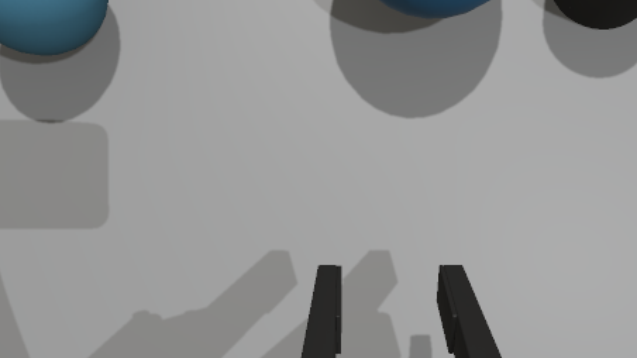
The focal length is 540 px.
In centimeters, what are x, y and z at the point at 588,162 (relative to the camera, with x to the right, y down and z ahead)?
(8.9, -0.5, 17.3)

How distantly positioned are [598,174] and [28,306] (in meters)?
0.189

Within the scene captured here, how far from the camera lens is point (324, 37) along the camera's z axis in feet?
0.597

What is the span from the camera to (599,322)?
0.168 meters

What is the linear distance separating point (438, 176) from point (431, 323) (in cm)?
4.7

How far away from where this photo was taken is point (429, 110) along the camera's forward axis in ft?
0.583

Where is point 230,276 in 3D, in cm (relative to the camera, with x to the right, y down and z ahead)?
(-2.8, 3.2, 17.6)

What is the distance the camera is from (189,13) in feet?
0.607

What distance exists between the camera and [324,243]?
0.175 meters

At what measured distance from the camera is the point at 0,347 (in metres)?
0.177

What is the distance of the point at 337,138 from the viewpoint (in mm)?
178

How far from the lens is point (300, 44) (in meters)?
0.182

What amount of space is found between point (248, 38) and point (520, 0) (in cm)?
9.2

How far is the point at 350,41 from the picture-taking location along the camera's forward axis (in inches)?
7.14

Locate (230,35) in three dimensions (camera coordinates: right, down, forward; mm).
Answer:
(-29, -48, 183)
